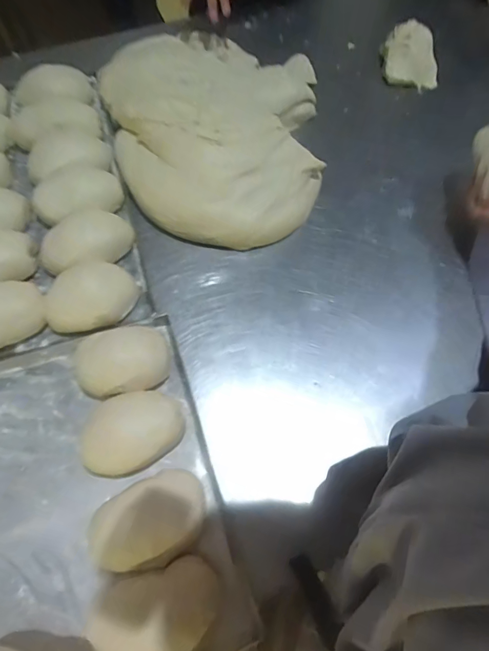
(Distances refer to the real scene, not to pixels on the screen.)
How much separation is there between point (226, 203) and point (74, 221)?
0.227 metres

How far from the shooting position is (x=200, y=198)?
0.624m

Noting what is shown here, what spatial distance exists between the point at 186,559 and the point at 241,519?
0.078m

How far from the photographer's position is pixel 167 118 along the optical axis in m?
0.640

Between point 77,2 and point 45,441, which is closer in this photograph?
point 45,441

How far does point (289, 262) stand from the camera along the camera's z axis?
64.0 centimetres

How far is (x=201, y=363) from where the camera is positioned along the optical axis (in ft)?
1.853

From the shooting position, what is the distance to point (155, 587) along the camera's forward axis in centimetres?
41.5

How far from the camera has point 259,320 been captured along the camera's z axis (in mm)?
597

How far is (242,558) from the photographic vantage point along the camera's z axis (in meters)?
0.471

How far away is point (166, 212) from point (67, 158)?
24.4 centimetres

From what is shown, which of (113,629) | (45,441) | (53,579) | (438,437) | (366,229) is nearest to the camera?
(438,437)

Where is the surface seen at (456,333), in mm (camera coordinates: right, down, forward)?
(314, 13, 597)

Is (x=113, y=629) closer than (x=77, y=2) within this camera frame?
Yes

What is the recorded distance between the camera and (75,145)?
70.5 centimetres

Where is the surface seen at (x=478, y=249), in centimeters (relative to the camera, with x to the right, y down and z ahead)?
(38.7, -12.6, 66.8)

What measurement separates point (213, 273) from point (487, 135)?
1.509 ft

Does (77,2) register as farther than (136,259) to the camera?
Yes

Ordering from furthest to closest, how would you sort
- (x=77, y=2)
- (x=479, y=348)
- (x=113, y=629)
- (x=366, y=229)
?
(x=77, y=2) > (x=366, y=229) > (x=479, y=348) > (x=113, y=629)

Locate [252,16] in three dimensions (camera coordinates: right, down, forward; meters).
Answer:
(0.018, -0.709, 0.926)

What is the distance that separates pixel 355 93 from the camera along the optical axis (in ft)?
2.740

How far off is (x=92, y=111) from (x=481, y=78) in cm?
79.7

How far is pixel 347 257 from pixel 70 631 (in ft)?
1.988
